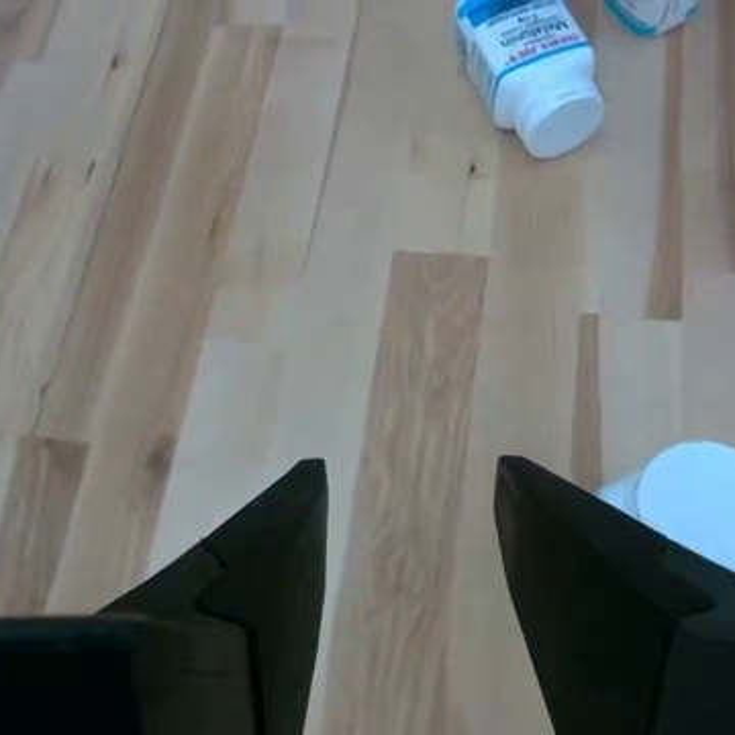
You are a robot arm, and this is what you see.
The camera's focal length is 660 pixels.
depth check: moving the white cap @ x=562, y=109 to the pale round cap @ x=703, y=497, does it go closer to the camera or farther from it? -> closer
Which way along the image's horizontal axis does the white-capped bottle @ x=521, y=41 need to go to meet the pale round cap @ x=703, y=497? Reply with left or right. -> right
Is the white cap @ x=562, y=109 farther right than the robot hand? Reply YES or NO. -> YES
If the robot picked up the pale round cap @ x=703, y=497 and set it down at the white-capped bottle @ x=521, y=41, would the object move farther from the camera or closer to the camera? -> farther
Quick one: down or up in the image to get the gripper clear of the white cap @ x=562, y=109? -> down
